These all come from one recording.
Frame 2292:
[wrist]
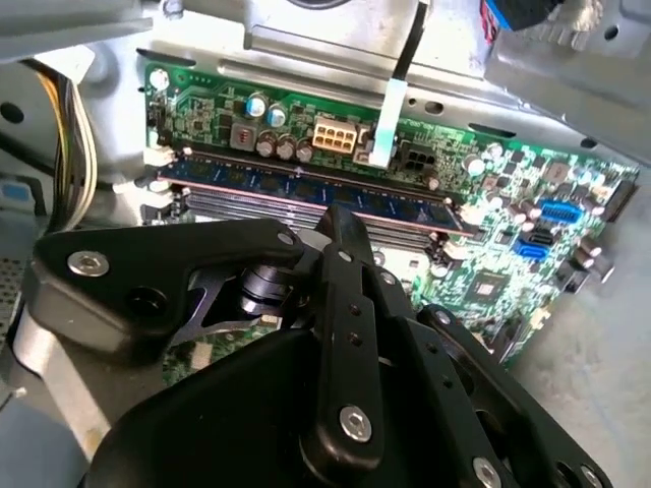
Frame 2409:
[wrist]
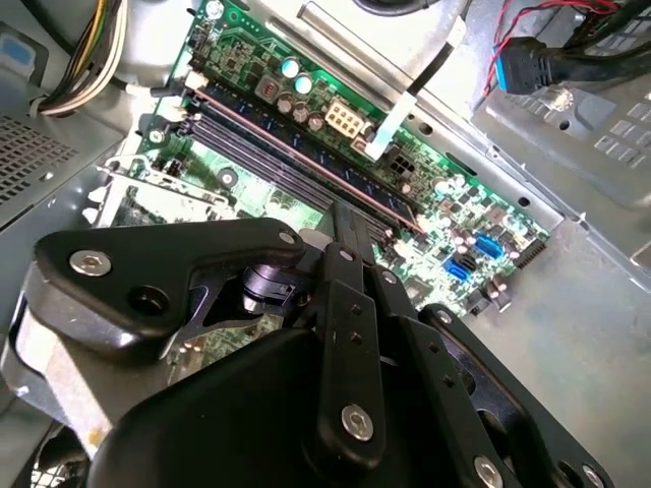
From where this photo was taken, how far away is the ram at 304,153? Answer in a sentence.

Its depth is about 7.9 inches.

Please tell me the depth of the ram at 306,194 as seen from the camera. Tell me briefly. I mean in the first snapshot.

Maybe 6.8 inches.

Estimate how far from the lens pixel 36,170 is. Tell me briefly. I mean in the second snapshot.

Approximately 6.6 inches.

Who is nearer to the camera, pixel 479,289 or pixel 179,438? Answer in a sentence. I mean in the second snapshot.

Pixel 179,438 is closest.

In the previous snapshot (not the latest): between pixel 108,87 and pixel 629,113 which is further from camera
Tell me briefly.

Pixel 108,87, by depth.

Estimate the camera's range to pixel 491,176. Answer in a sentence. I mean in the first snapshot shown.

Pixel 491,176 sits about 7.9 inches away.

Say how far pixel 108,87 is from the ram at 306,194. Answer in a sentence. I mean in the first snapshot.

It comes to 4.2 inches.

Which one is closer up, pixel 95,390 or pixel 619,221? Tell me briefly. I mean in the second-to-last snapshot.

Pixel 95,390, I think.

